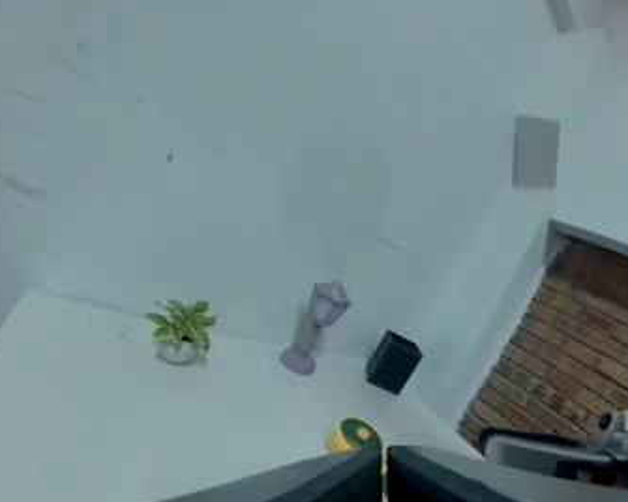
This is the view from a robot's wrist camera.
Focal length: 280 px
<question>Distance of point x=546, y=92 from the lens?</question>
<answer>Around 657 millimeters.</answer>
<question>distance camera point x=522, y=73</question>
<answer>Around 677 millimeters.</answer>
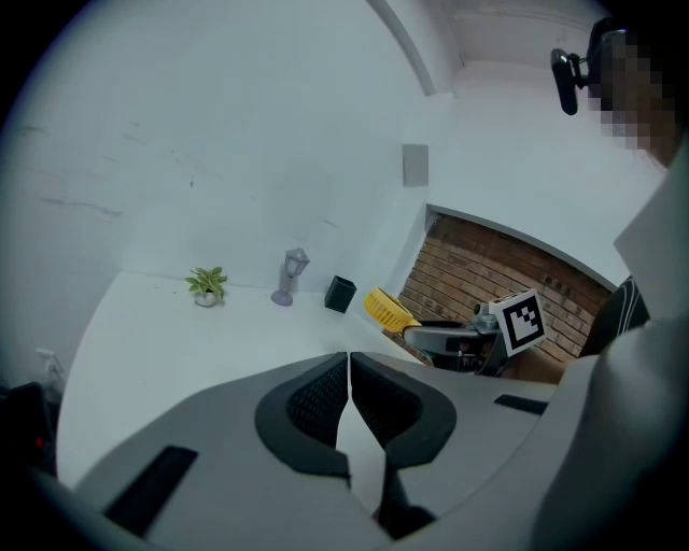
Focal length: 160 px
<question>Distance of point x=401, y=288 from the lens?</question>
<answer>Around 984 millimeters.</answer>
<question>distance camera point x=322, y=229</question>
<answer>Around 606 millimeters.</answer>
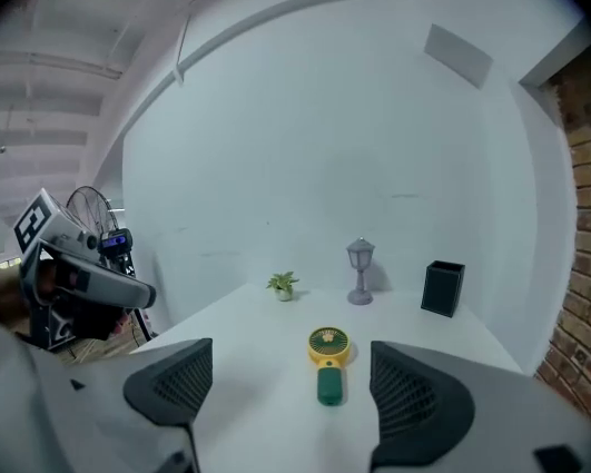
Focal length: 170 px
<question>Distance of point x=158, y=308 from the lens?</question>
<answer>Around 1080 millimeters.</answer>
<question>distance camera point x=158, y=321</question>
<answer>Around 1127 millimeters.</answer>
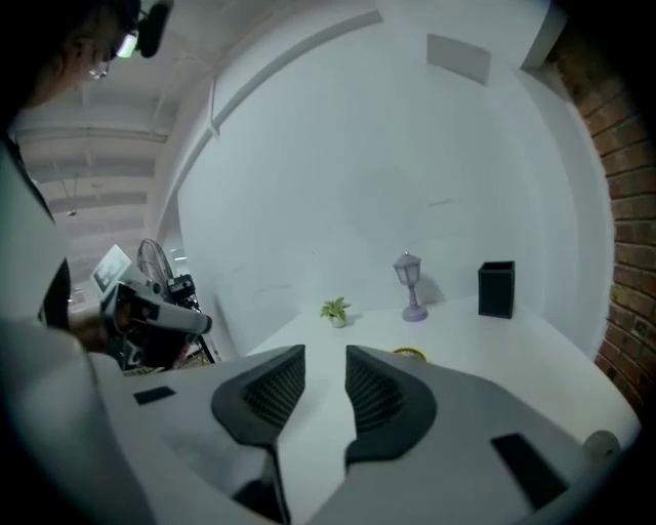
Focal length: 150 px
<question>Distance of point x=316, y=213 from the lens?</question>
<answer>Around 569 millimeters.</answer>
<question>distance camera point x=409, y=281</question>
<answer>Around 385 millimeters.</answer>
